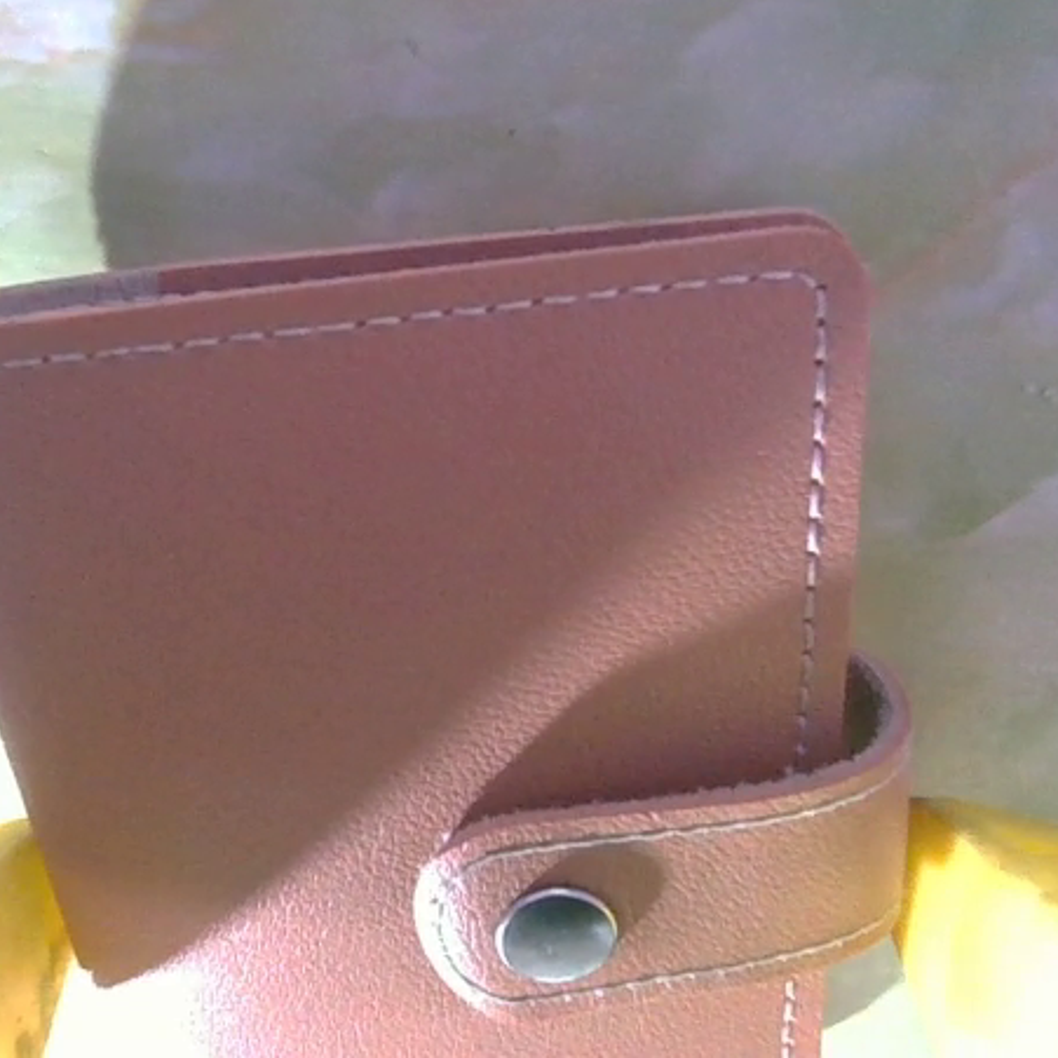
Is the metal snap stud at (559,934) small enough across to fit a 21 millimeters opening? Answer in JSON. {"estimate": true}
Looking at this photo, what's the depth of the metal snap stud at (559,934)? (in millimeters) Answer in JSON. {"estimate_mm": 77}
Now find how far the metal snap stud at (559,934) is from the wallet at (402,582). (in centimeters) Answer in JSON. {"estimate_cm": 3.4}
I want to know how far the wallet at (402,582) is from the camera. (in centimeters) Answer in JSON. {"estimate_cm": 6.9}
